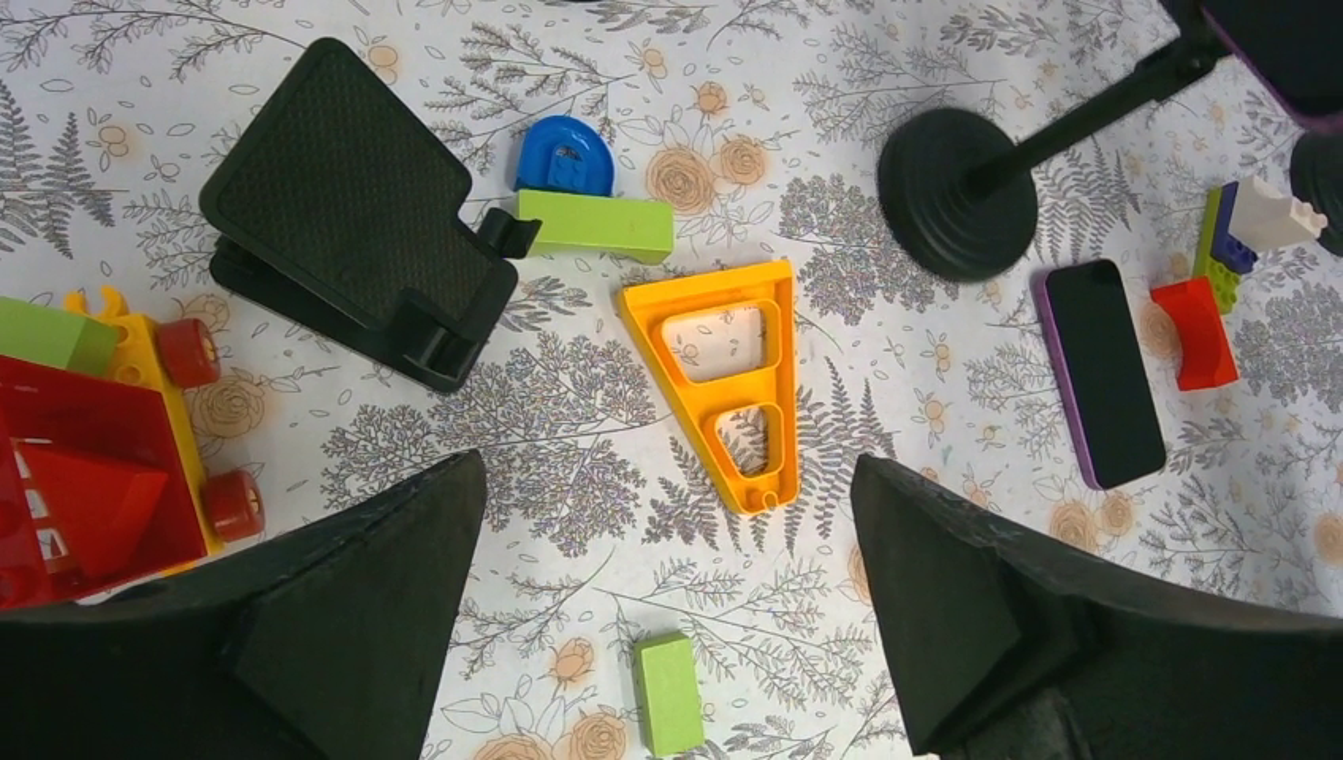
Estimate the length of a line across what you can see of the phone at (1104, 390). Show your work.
True size ≈ 14.3 cm
Opposite edges: (1072, 267), (1127, 480)
Size in the image = sqrt((1127 - 1072)^2 + (480 - 267)^2) = 220 px
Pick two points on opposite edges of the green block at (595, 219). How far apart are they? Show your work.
True size ≈ 2.5 cm
Opposite edges: (593, 249), (598, 197)
Size in the image = sqrt((598 - 593)^2 + (249 - 197)^2) = 52 px
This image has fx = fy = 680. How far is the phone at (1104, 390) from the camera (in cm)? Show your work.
Distance = focal length * true size / size in the image = 680 * 14.3 / 220 = 44.2 cm
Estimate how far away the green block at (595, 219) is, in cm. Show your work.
Distance = focal length * true size / size in the image = 680 * 2.5 / 52 = 32.7 cm
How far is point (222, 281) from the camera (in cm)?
28.1
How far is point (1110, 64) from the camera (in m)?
0.501
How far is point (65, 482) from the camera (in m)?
0.211
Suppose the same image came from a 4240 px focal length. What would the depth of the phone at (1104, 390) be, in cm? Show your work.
Distance = focal length * true size / size in the image = 4240 * 14.3 / 220 = 275.6 cm
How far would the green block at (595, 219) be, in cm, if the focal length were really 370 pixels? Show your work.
Distance = focal length * true size / size in the image = 370 * 2.5 / 52 = 17.8 cm
